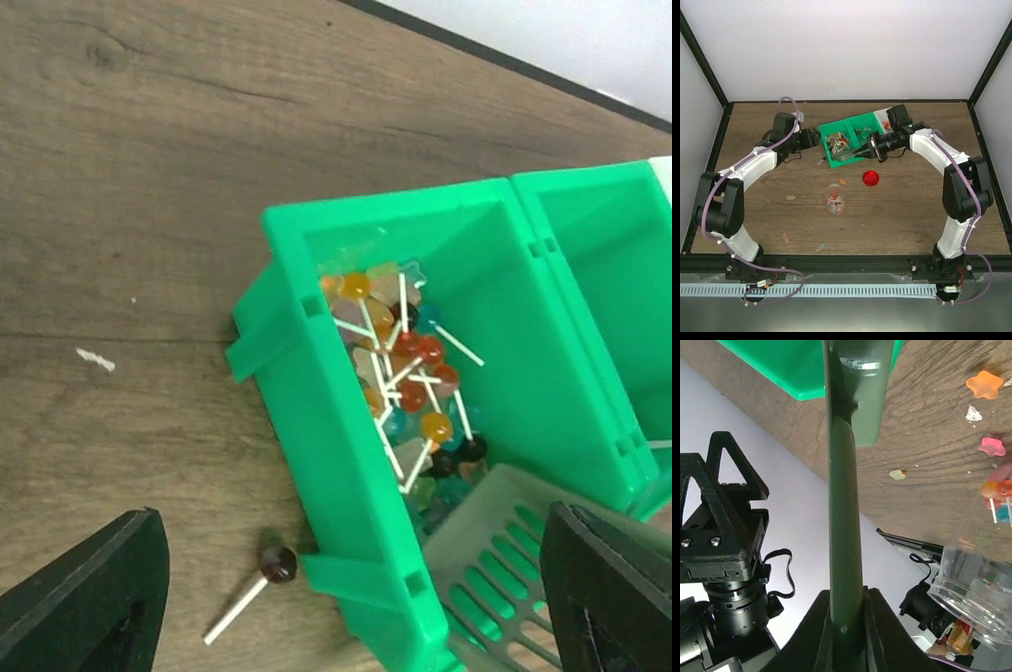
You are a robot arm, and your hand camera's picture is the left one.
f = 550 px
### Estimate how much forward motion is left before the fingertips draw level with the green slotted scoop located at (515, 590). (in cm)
7.0 cm.

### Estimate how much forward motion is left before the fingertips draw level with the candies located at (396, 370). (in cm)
15.8 cm.

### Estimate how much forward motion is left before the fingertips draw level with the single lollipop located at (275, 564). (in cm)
8.2 cm.

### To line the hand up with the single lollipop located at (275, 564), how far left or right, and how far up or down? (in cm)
Left by 3.1 cm; down by 9.5 cm.

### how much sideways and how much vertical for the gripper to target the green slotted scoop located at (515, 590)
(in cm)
Right by 5.9 cm; down by 9.4 cm.

